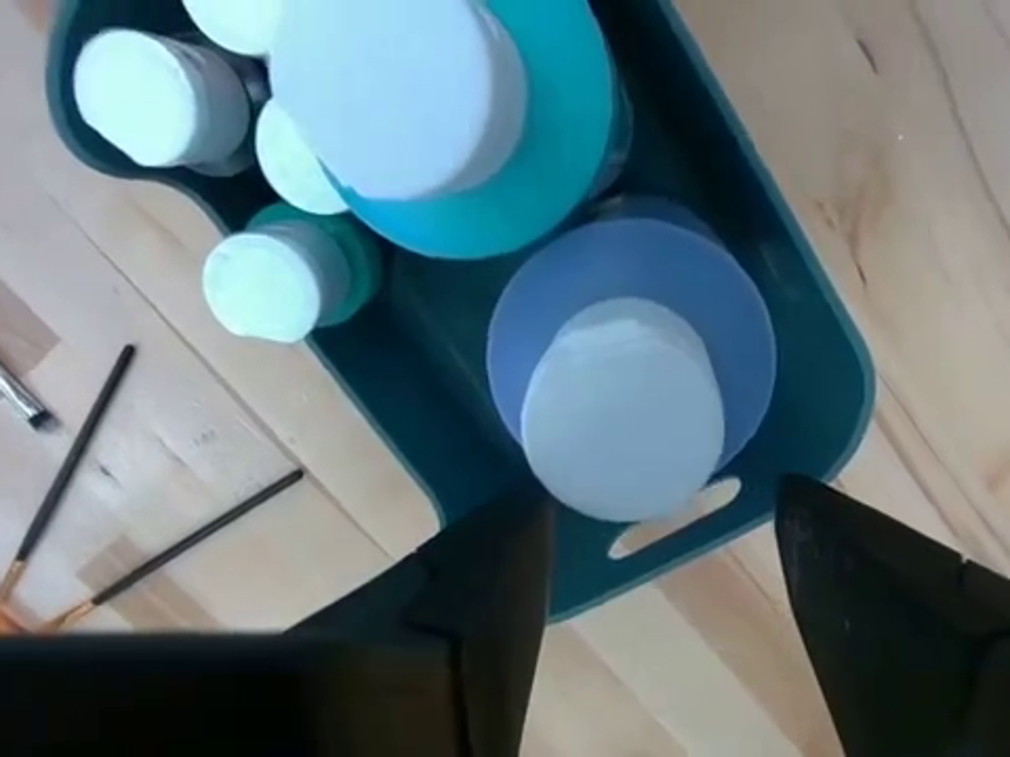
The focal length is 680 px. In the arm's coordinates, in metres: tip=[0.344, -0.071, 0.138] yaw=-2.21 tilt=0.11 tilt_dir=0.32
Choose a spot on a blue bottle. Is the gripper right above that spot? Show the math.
Blue bottle: pixel (625, 400)
Going straight down, the gripper lands at: (674, 314)
Error right in the picture ≈ -0.006 m
Error up in the picture ≈ 0.022 m (as if seen from straight overhead; perspective puts the point's pixel below the landing spot)
Picture right, in the arm's axes = (cos(yaw), sin(yaw)) = (cos(-2.21), sin(-2.21)) = (-0.597, -0.803)
Picture up, in the arm's axes = (-sin(yaw), cos(yaw)) = (0.803, -0.597)
Move = error right * picture right + error up * picture up = -0.006 * (-0.597, -0.803) + 0.022 * (0.803, -0.597) = (0.021, -0.008) m
Target = tip + move = (0.344, -0.071) + (0.021, -0.008) = (0.365, -0.079) m
Length of the move = sqrt(0.021^2 + (-0.008)^2) = 0.022 m
Lined up (within 0.02 m)? 0.022 >= 0.02, so no
